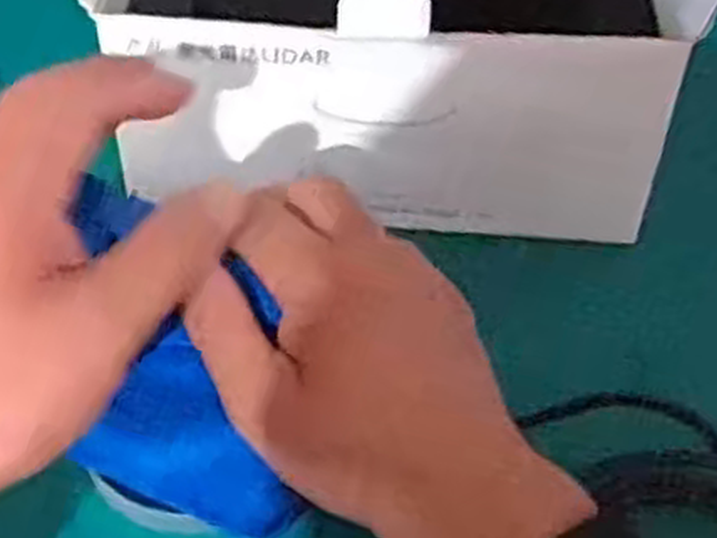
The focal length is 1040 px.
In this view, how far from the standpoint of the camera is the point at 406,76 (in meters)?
0.473

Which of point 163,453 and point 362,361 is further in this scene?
point 163,453

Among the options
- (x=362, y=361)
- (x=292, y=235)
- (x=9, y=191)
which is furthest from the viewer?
(x=292, y=235)

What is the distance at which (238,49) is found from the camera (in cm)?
46.6

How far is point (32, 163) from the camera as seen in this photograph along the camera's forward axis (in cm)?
27.8

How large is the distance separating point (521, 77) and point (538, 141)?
0.039m

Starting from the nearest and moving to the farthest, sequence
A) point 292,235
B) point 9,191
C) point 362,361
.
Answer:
point 9,191 < point 362,361 < point 292,235

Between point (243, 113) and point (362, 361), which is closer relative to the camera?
point (362, 361)

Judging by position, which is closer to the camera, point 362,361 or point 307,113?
point 362,361

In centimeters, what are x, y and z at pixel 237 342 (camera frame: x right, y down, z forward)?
(-4.2, 2.5, 35.6)

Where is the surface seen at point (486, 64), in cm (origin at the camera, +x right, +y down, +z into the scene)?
(5.7, -9.1, 46.7)

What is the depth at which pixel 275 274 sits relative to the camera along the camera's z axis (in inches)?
14.60

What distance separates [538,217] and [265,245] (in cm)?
20.2

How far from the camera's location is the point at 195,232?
30.1cm

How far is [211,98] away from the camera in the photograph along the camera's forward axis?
1.598 ft

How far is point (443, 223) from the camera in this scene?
53.4 centimetres

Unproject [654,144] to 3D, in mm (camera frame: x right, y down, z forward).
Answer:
(137, -58, 495)

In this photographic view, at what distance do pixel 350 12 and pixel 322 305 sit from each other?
0.157 meters

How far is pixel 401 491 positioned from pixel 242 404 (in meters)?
0.060

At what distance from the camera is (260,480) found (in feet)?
1.248

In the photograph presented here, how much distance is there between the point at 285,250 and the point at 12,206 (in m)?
0.121

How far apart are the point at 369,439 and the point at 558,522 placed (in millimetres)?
63

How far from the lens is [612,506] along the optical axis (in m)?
0.455
